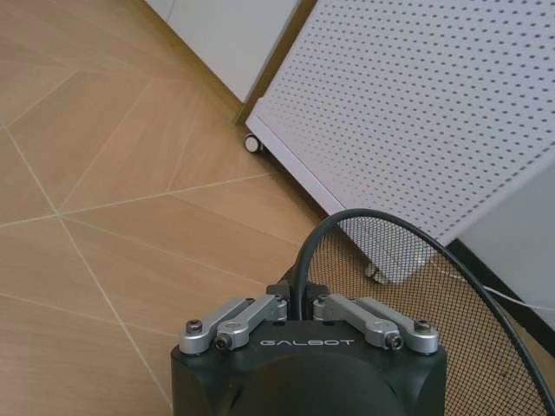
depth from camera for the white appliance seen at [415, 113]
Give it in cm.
64.1 centimetres.

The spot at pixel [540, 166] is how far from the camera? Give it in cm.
55.7 centimetres.

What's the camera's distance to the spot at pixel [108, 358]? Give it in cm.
40.8 centimetres.

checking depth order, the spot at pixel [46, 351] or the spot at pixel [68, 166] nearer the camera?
The spot at pixel [46, 351].

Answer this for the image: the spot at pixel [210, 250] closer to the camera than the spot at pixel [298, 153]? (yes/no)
Yes.

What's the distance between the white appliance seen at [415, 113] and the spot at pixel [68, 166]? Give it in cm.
62.6 centimetres.

